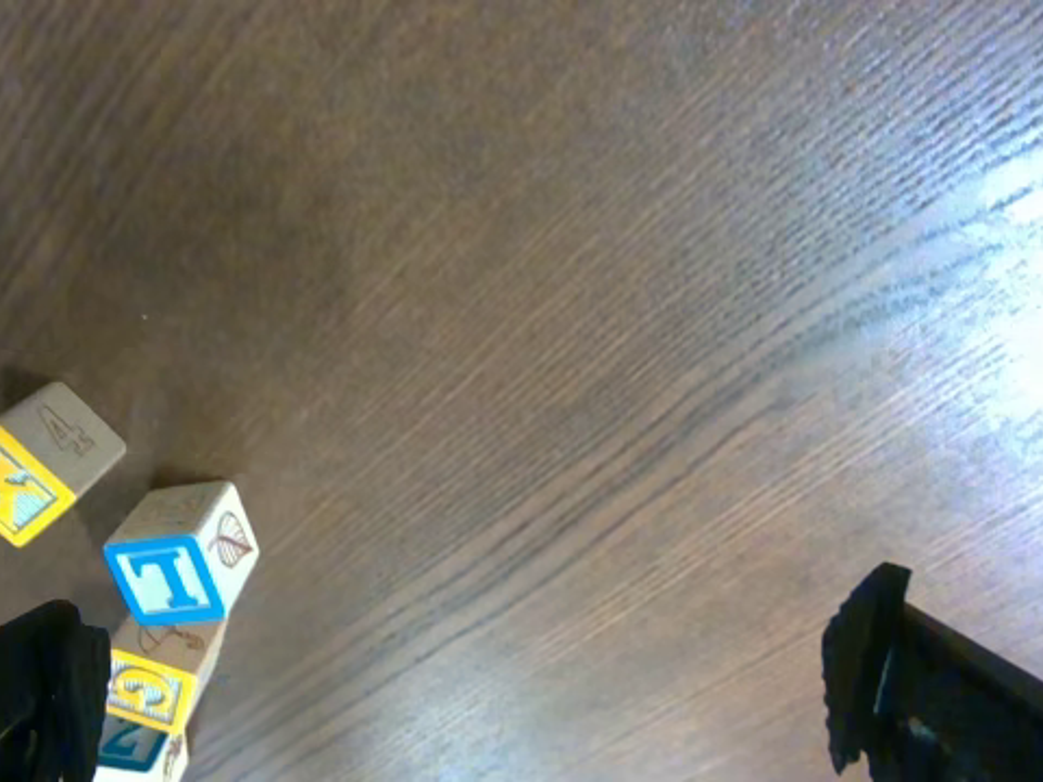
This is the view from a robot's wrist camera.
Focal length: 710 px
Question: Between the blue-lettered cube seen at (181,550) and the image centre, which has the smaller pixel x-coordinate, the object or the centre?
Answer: the object

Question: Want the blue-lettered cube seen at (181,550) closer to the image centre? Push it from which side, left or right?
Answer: left

